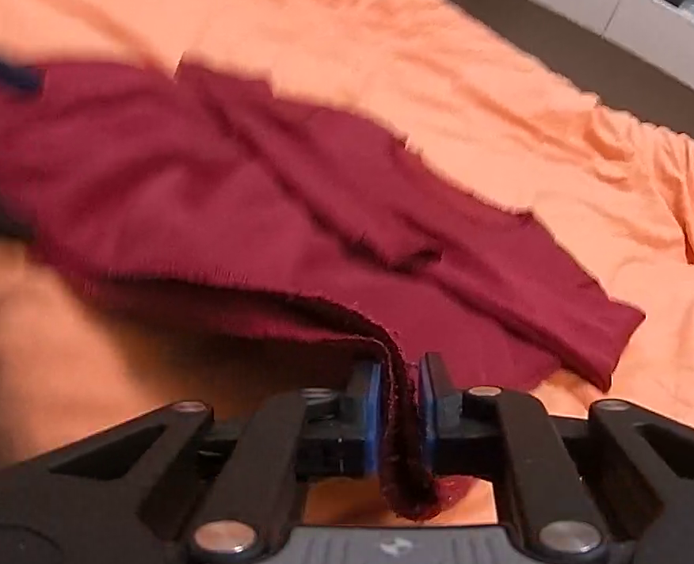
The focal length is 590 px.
Comparing how far the surface at <392, 24> and the surface at <428, 138> are from the camera, the farther is the surface at <392, 24>.
Depth comparison of the surface at <397, 0> and the surface at <329, 51>: the farther is the surface at <397, 0>.
The depth of the surface at <62, 120> is eleven inches.
The distance from the surface at <392, 24> to the surface at <397, 0> is five inches.
A string stretched from the surface at <329, 51> to the surface at <47, 127> would measure thirty inches.
The surface at <47, 127> lies at roughly ten inches from the camera.
The camera is separated from the surface at <149, 426> by three inches.
